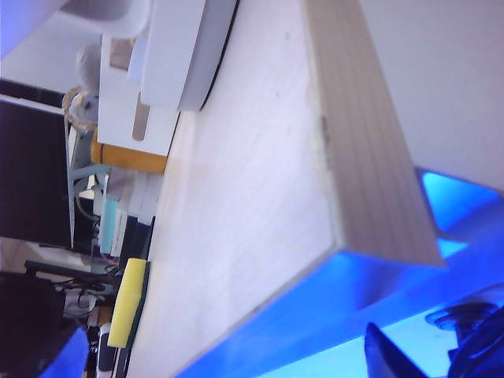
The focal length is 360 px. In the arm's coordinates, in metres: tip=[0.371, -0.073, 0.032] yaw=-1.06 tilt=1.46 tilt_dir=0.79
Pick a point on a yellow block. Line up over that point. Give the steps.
Yellow block: pixel (130, 290)
Where the gripper would land: (259, 333)
Offset right in the picture: about -0.371 m
Offset up in the picture: about 0.167 m
Picture right, in the arm's axes = (cos(yaw), sin(yaw)) = (cos(-1.06), sin(-1.06)) = (0.489, -0.872)
Picture up, in the arm's axes = (-sin(yaw), cos(yaw)) = (0.872, 0.489)
Move = offset right * picture right + offset up * picture up = -0.371 * (0.489, -0.872) + 0.167 * (0.872, 0.489) = (-0.036, 0.405) m
Target = tip + move = (0.371, -0.073) + (-0.036, 0.405) = (0.335, 0.332) m
Distance to move = sqrt((-0.036)^2 + 0.405^2) = 0.407 m
Already lined up (within 0.02 m)? 0.407 >= 0.02, so no
